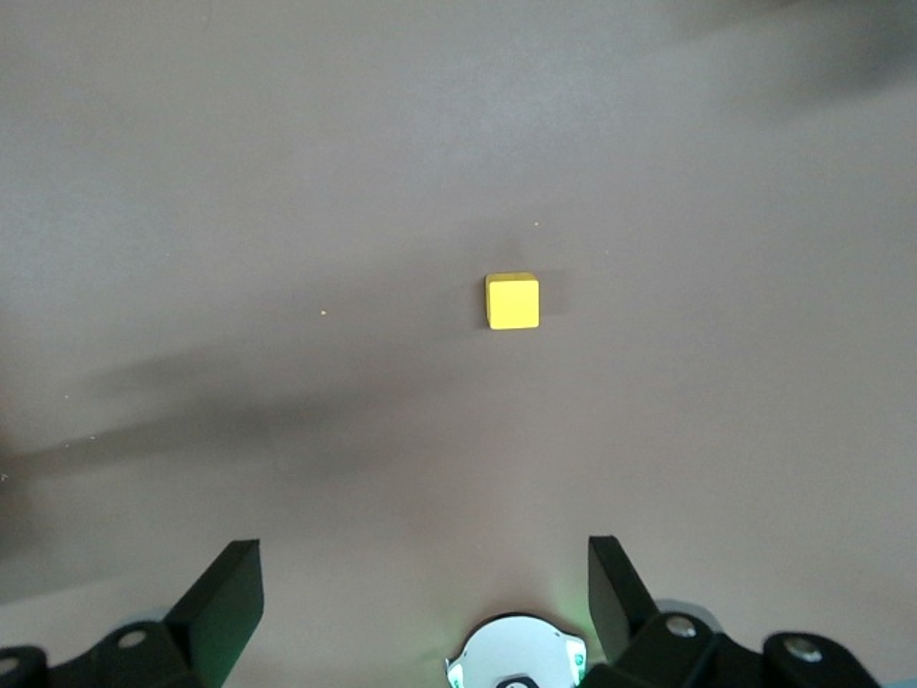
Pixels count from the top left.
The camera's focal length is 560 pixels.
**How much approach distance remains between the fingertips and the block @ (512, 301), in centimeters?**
40 cm

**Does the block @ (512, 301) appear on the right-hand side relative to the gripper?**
Yes

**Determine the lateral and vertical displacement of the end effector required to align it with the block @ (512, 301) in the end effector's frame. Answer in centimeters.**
Right 6 cm, then up 6 cm

